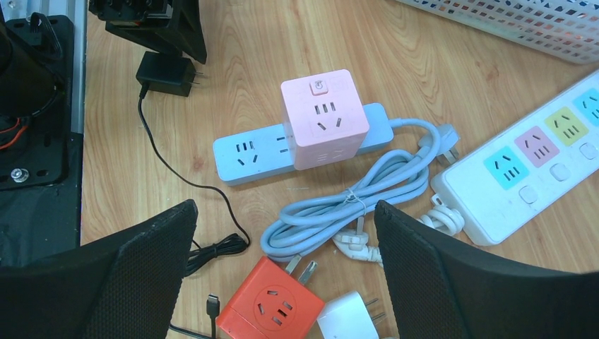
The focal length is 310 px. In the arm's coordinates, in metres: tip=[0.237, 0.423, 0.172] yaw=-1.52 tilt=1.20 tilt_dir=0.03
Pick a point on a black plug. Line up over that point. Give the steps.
Black plug: at (165, 70)
Where the gripper would land: (280, 235)
Gap right in the image ≈ -0.124 m
Gap up in the image ≈ 0.168 m
Image right, in the arm's axes = (cos(yaw), sin(yaw)) = (cos(-1.52), sin(-1.52)) = (0.051, -0.999)
Image up, in the arm's axes = (-sin(yaw), cos(yaw)) = (0.999, 0.051)
Move = gap right * image right + gap up * image up = -0.124 * (0.051, -0.999) + 0.168 * (0.999, 0.051) = (0.162, 0.132) m
Target = tip + move = (0.237, 0.423) + (0.162, 0.132) = (0.399, 0.555) m
Distance to move = sqrt(0.162^2 + 0.132^2) = 0.209 m
Lined up before the move (within 0.02 m)? 0.209 >= 0.02, so no
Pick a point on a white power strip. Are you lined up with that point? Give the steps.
White power strip: at (514, 176)
Where the gripper would land: (280, 235)
Gap right in the image ≈ 0.221 m
Gap up in the image ≈ 0.058 m
Image right, in the arm's axes = (cos(yaw), sin(yaw)) = (cos(-1.52), sin(-1.52)) = (0.051, -0.999)
Image up, in the arm's axes = (-sin(yaw), cos(yaw)) = (0.999, 0.051)
Move = gap right * image right + gap up * image up = 0.221 * (0.051, -0.999) + 0.058 * (0.999, 0.051) = (0.069, -0.218) m
Target = tip + move = (0.237, 0.423) + (0.069, -0.218) = (0.306, 0.205) m
Distance to move = sqrt(0.069^2 + (-0.218)^2) = 0.229 m
Lined up (within 0.02 m)? 0.229 >= 0.02, so no
